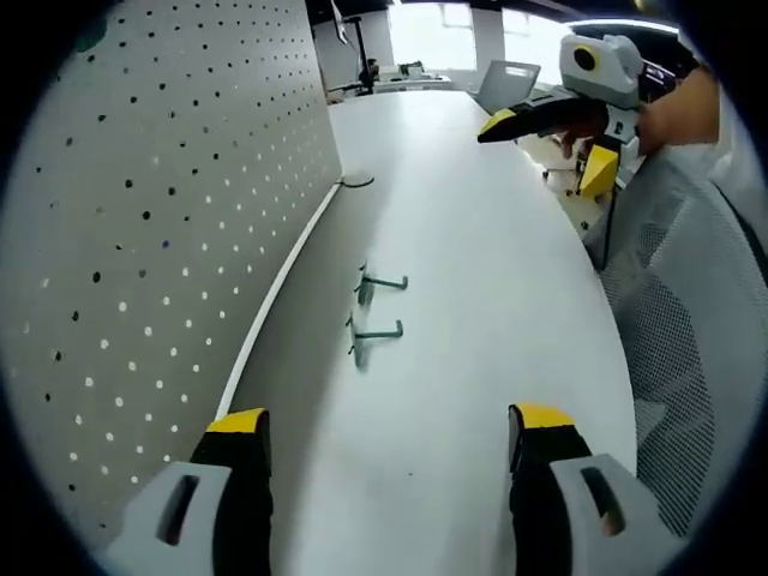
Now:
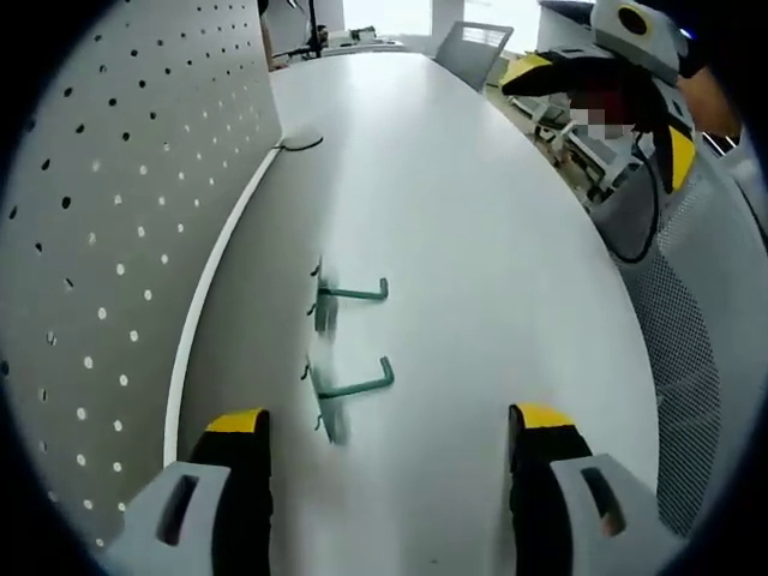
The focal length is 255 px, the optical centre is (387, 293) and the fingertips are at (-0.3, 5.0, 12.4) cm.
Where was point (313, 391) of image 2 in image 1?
[352, 332]
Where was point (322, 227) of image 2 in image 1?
[369, 242]
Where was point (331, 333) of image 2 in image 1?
[367, 307]
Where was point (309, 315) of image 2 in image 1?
[355, 291]
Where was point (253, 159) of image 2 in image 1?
[320, 191]
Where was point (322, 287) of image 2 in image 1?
[365, 276]
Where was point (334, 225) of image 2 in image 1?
[378, 242]
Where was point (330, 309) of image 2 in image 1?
[369, 292]
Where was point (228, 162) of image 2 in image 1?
[289, 186]
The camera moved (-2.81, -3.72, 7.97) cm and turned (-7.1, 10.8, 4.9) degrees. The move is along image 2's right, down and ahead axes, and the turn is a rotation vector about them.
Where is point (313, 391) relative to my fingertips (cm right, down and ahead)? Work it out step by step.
Match in image 1: (352, 332)
Lens distortion: too large to triangulate
Estimated depth: about 12.4 cm
Right of the camera: about -3.9 cm
Down from the camera: about 5.2 cm
From the fingertips = (right, down, depth) - fingertips = (-3.9, 5.2, 12.4) - (-0.3, 5.0, 12.4) = (-3.6, 0.2, 0.0) cm
If I closed now, would that point be between the fingertips? maybe
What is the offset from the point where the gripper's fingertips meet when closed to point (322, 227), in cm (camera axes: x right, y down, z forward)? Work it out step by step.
Match in image 1: (369, 242)
Lens distortion: too large to triangulate
Estimated depth: about 18.5 cm
Right of the camera: about -5.0 cm
Down from the camera: about -5.0 cm
From the fingertips = (right, down, depth) - fingertips = (-5.0, -5.0, 18.5) - (-0.3, 5.0, 12.4) = (-4.7, -10.0, 6.1) cm
If I closed now, would that point be between the fingertips? no
